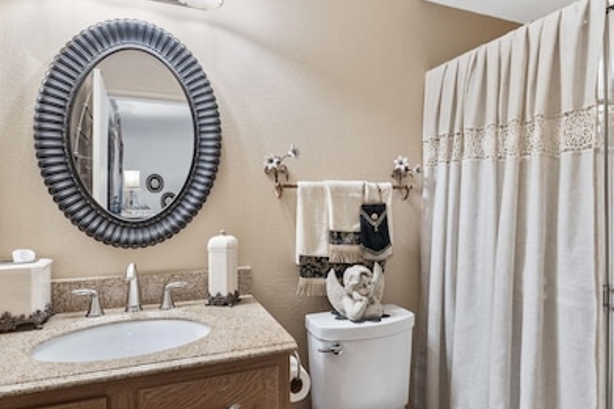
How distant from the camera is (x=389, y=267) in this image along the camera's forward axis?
194cm

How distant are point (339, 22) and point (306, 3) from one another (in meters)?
0.17

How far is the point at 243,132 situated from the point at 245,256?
19.4 inches

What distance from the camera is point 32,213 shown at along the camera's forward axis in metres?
1.46

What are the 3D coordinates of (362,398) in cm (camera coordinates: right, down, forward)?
(21, 72, 156)

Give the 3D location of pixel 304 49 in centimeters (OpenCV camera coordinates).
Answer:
(0, -67, 177)

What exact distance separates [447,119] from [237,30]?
37.5 inches

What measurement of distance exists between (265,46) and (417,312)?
4.59 feet

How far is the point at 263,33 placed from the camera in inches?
67.3

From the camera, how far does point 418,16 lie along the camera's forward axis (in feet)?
6.44

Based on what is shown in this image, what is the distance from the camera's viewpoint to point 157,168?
5.19ft

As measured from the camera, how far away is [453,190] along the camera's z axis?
1713mm

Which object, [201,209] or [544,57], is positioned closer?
[544,57]

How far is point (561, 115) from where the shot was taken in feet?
4.02

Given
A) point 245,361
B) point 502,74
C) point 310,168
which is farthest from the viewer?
point 310,168

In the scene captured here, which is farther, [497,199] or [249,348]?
[497,199]

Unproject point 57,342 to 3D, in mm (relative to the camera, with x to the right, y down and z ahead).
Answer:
(-721, 400, 1300)

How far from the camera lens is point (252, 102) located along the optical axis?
1692 millimetres

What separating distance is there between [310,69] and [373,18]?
0.42 metres

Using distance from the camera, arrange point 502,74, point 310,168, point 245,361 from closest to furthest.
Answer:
point 245,361 → point 502,74 → point 310,168

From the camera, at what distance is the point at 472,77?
162 cm

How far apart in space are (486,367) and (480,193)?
0.65 meters
